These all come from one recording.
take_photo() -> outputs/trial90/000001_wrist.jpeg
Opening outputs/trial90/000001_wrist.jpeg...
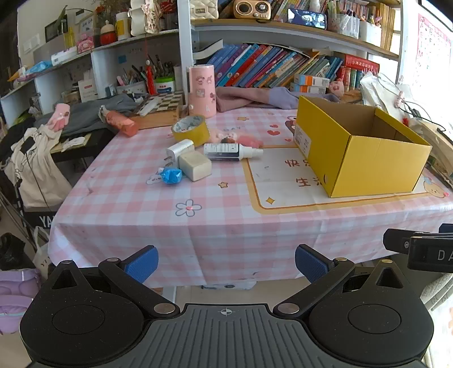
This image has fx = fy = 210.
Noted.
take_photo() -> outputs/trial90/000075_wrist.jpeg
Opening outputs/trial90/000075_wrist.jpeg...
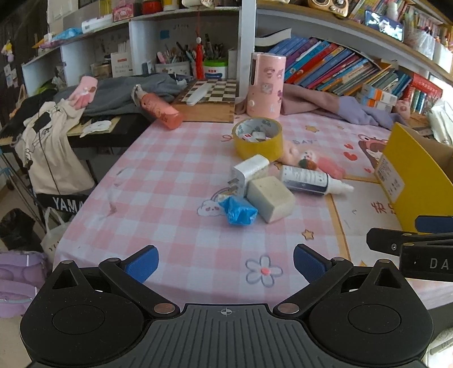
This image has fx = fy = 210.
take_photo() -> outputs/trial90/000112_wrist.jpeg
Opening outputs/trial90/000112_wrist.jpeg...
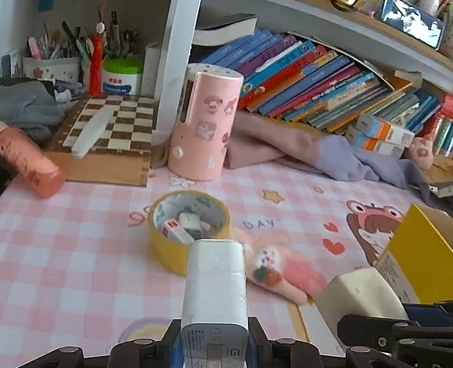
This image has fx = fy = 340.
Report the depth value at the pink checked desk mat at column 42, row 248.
13in
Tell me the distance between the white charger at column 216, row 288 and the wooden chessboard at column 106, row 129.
17in
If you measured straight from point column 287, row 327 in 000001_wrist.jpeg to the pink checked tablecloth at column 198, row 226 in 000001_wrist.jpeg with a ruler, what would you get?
10in
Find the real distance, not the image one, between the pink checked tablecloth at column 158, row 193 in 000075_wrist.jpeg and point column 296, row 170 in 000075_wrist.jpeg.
8in
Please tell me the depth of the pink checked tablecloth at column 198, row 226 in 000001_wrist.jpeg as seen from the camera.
12in
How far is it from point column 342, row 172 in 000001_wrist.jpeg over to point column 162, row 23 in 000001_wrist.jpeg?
33in
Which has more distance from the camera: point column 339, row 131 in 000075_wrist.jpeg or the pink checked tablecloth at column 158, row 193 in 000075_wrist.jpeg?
point column 339, row 131 in 000075_wrist.jpeg
